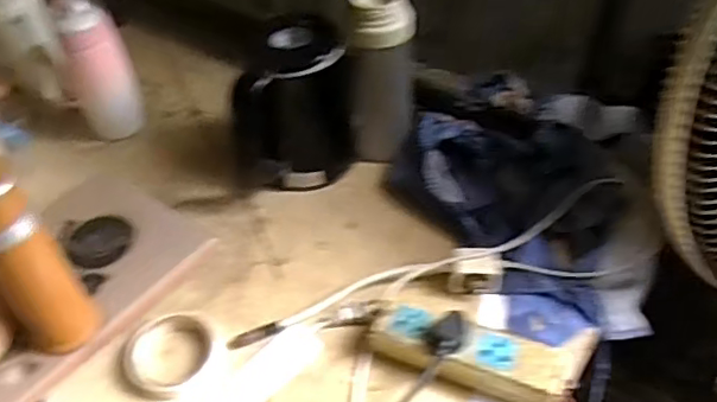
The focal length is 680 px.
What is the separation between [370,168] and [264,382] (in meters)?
0.296

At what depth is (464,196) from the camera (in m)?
0.759

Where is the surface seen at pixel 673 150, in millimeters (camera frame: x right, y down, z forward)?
(266, -43, 591)

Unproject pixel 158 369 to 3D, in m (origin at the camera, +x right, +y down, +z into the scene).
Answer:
(-0.198, 0.167, 0.660)

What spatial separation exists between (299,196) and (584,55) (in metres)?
0.471

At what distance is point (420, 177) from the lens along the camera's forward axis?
76.6cm

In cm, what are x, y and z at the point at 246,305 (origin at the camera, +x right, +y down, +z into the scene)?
(-11.8, 11.0, 70.7)

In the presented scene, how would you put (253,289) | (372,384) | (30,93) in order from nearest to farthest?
1. (372,384)
2. (253,289)
3. (30,93)

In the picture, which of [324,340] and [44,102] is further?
[44,102]

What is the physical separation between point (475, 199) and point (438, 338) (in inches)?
7.46

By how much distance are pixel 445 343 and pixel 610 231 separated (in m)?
0.236

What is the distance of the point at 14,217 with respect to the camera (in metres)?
0.526

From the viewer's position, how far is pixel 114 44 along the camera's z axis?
0.833 meters

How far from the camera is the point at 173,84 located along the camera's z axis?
0.984 meters

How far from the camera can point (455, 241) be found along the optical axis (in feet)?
2.443

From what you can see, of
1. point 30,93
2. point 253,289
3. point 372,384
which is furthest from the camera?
point 30,93

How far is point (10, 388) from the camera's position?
23.98 inches

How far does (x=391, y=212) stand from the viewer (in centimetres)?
77.8

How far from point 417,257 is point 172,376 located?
283 mm

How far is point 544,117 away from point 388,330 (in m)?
0.336

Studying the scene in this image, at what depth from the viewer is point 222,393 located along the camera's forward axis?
0.629m

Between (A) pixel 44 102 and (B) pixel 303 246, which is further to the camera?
(A) pixel 44 102
